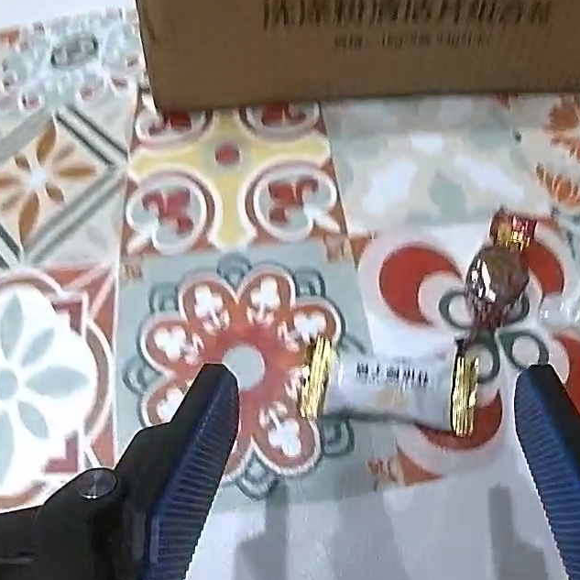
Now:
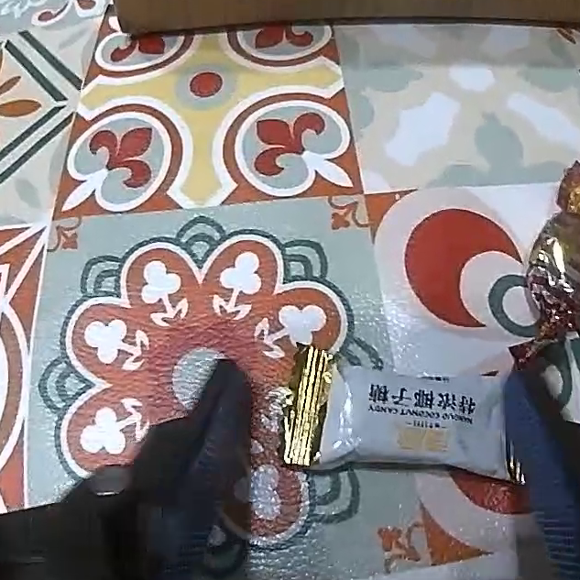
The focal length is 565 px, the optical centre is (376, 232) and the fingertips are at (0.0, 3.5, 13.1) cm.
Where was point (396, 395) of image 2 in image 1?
[373, 371]
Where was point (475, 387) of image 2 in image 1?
[429, 365]
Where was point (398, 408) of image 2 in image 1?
[375, 380]
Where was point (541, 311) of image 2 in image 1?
[475, 314]
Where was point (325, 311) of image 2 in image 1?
[325, 318]
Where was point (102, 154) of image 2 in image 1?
[152, 210]
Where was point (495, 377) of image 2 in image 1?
[444, 359]
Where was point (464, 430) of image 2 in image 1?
[420, 394]
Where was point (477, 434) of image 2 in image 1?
[430, 397]
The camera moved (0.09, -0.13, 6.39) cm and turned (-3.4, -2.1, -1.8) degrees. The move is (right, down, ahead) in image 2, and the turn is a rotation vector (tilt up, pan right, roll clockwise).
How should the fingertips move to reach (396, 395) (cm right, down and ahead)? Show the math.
Match in image 1: (373, 371)
Lens distortion: small
Without the rotation = (373, 371) rotated by (3.4, 2.1, 1.8) degrees = (390, 336)
Disparity in y = 336 - 395 = -59 px
Pixels from centre = 336 - 232 = 104 px
Depth = (focal length * move down - pixels from centre * move ahead) / disparity = (565 * (-0.13) - 104 * 6.39) / (-59) = (-73.45 - 664.56) / (-59) = -738.01 / (-59) = 12.5 cm
Right of the camera = (x - centre x) * depth / focal length = (396 - 376) * 12.5 / 565 = 0.4 cm
Down from the camera = (y - centre y) * depth / focal length = (395 - 232) * 12.5 / 565 = 3.6 cm
Offset = (right, down, depth) - fingertips = (0.4, 3.6, 12.5) - (0.0, 3.5, 13.1) = (0.4, 0.1, -0.6) cm
Between the fingers? yes
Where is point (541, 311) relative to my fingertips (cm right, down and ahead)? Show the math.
Match in image 1: (475, 314)
Lens distortion: too large to triangulate
Estimated depth: about 13.6 cm
Right of the camera: about 4.1 cm
Down from the camera: about 2.0 cm
Offset = (right, down, depth) - fingertips = (4.1, 2.0, 13.6) - (0.0, 3.5, 13.1) = (4.1, -1.5, 0.5) cm
Between the fingers? maybe
